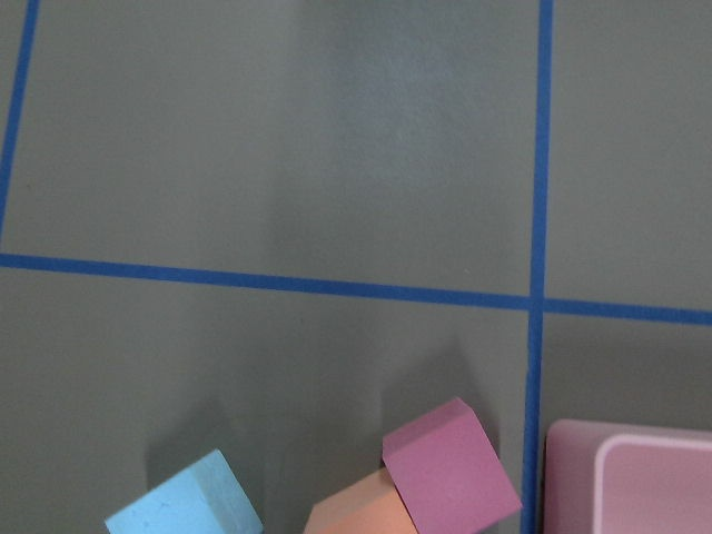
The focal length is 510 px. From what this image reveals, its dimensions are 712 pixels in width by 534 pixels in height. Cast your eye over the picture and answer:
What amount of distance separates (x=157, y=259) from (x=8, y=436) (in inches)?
6.59

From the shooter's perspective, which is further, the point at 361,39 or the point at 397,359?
the point at 361,39

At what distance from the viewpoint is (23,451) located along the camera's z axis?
372 mm

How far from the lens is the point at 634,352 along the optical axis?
1.189 ft

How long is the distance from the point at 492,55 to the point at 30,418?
0.44 meters

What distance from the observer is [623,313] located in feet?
1.20

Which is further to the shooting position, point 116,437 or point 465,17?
point 465,17

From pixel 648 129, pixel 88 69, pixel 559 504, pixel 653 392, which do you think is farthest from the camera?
pixel 88 69

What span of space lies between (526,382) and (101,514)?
0.32 meters

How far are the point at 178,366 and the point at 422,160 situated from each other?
0.24 m

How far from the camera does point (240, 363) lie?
1.227 ft

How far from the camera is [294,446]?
0.36 meters

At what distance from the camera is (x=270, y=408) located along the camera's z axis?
369 mm

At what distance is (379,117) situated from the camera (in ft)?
1.29

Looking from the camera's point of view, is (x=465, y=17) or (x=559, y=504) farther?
(x=465, y=17)

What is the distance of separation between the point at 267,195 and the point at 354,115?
9.1 cm

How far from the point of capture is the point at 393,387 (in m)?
0.37

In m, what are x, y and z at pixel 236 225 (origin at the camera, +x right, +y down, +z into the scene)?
(-0.091, -0.030, 0.388)

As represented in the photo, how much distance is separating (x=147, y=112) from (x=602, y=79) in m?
0.35

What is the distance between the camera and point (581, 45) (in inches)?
15.55

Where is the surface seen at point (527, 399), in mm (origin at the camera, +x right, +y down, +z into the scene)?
(121, 95, 361)

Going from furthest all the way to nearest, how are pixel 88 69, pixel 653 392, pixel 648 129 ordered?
1. pixel 88 69
2. pixel 648 129
3. pixel 653 392

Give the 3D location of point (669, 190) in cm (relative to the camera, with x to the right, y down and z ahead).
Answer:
(23.0, -5.5, 37.7)
